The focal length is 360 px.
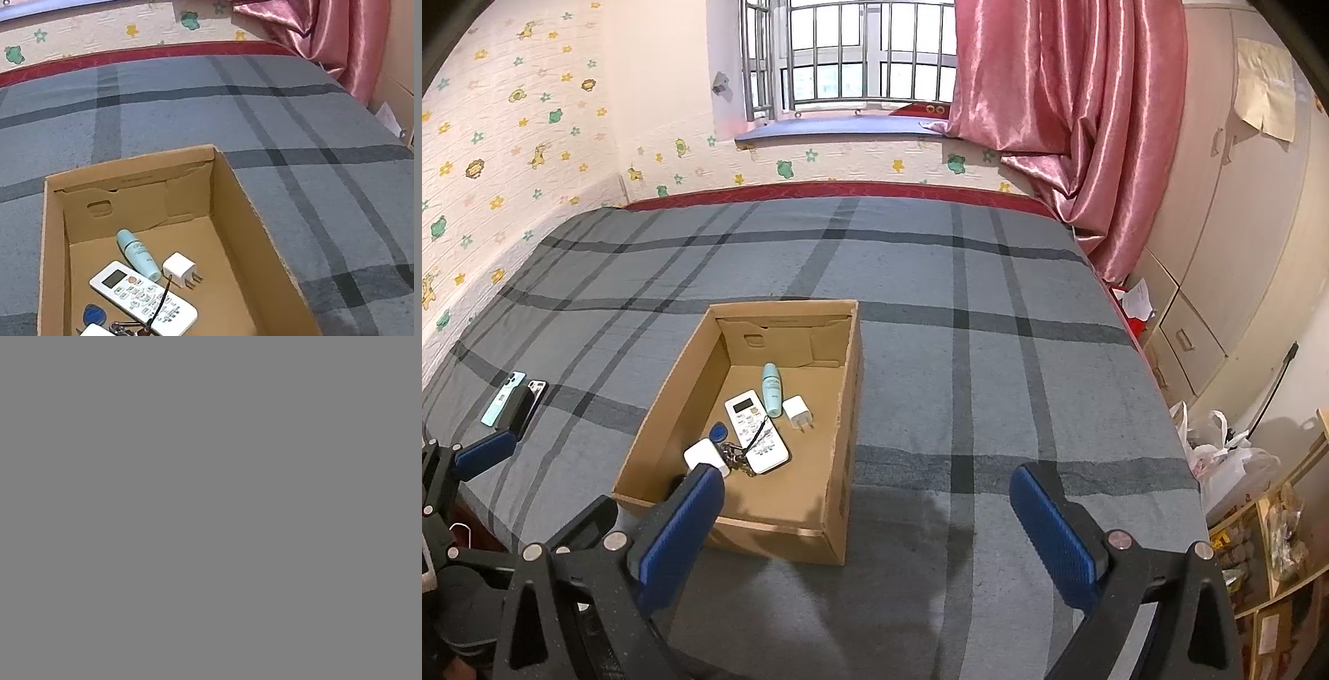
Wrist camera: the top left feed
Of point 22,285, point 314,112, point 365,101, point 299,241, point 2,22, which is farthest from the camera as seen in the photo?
point 365,101

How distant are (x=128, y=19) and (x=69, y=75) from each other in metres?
0.476

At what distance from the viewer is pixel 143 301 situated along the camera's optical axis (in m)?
0.360

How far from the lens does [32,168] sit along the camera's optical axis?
0.613 metres

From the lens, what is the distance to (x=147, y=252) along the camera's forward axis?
421 mm

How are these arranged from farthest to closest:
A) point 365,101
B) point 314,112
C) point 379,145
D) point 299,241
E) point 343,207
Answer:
1. point 365,101
2. point 314,112
3. point 379,145
4. point 343,207
5. point 299,241

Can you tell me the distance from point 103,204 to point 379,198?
1.500 ft

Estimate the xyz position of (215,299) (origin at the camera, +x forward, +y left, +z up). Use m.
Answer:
(0.392, -0.013, -0.148)

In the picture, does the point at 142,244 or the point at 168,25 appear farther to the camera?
the point at 168,25

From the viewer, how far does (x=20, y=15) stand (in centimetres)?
116.2

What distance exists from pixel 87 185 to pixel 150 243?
11.5 centimetres

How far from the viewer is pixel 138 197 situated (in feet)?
1.493

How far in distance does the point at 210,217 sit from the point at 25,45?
1.160 m

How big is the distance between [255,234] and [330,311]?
141 millimetres

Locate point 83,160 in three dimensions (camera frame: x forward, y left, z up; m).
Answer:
(0.627, 0.221, 0.018)

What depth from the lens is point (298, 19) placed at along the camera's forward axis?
133.1 centimetres

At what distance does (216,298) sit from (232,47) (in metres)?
1.185

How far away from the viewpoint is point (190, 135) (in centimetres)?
71.0

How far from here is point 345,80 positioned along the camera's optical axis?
1.483m

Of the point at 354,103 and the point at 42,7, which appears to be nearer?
the point at 354,103

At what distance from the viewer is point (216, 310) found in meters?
0.379

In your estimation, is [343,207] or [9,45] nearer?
[343,207]

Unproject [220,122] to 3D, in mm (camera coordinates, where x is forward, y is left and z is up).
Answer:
(754, -32, 95)
